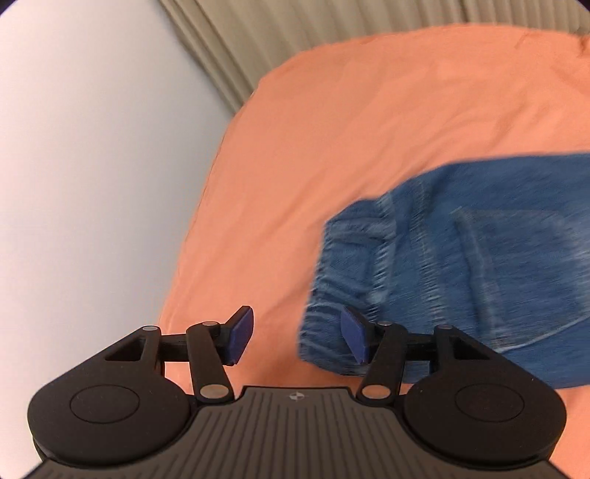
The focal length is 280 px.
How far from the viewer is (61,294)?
1.655 feet

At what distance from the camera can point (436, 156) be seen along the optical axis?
273mm

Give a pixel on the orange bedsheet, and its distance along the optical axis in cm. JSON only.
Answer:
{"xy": [368, 128], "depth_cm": 34.4}

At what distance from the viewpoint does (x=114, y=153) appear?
2.257ft

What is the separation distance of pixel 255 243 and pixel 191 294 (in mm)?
97

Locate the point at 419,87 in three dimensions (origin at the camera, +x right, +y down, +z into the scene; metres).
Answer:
(0.197, -0.259, 0.359)

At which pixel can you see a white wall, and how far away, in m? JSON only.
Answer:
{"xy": [92, 165], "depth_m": 0.616}

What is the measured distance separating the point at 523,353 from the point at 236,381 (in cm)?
22.4

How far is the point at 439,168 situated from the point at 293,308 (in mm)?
203

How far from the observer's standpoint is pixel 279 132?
0.422m

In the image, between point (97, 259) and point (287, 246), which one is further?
point (97, 259)

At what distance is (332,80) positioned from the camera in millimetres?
456

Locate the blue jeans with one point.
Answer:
(461, 265)

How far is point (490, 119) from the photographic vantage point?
10.75 inches

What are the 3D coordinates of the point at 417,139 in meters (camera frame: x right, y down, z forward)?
(0.148, -0.133, 0.299)

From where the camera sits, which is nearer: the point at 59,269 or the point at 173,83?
the point at 59,269

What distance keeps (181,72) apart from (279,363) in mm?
1227

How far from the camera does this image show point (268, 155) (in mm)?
395

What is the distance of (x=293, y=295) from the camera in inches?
9.87

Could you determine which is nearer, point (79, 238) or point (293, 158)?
point (293, 158)
